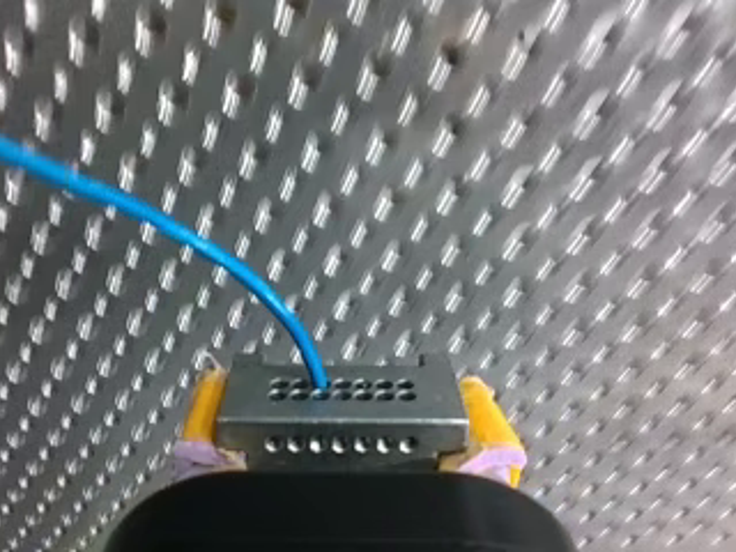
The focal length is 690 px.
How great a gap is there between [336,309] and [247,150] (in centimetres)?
6.8

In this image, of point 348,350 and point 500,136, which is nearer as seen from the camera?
point 500,136

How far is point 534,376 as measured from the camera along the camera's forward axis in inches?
10.43

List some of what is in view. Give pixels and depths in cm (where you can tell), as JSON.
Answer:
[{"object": "connector", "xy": [343, 415], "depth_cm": 11.2}, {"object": "smooth blue cable", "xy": [132, 208]}]

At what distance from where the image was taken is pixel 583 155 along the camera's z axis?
0.686ft

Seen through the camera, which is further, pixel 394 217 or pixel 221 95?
pixel 394 217

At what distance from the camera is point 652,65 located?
19.2cm

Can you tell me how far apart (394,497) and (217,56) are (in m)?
0.150

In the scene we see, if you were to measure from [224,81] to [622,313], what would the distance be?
0.153 m

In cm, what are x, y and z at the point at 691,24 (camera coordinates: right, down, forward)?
(8.3, -6.5, 18.6)

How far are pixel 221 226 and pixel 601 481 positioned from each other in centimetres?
19.5

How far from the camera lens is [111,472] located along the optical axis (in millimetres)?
315

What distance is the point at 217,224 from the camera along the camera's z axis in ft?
0.753

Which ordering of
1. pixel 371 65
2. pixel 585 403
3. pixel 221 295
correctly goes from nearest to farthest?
1. pixel 371 65
2. pixel 221 295
3. pixel 585 403

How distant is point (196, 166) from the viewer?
217 mm

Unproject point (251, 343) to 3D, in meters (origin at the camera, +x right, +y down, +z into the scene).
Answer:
(-0.044, 0.026, 0.262)

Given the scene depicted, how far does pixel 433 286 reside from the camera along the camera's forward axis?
241 millimetres

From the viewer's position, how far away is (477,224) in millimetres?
224
